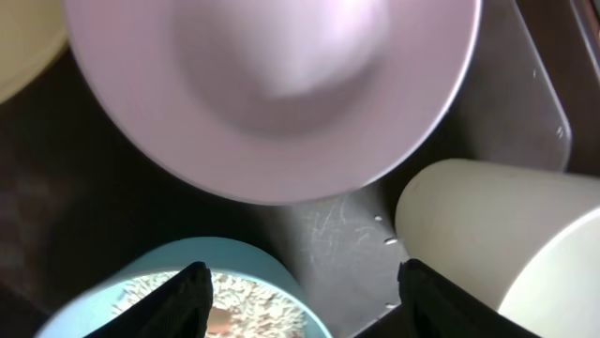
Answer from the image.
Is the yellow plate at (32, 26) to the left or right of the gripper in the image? left
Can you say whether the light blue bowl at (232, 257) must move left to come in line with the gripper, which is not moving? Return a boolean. false
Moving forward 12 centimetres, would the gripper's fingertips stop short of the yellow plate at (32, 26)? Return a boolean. false
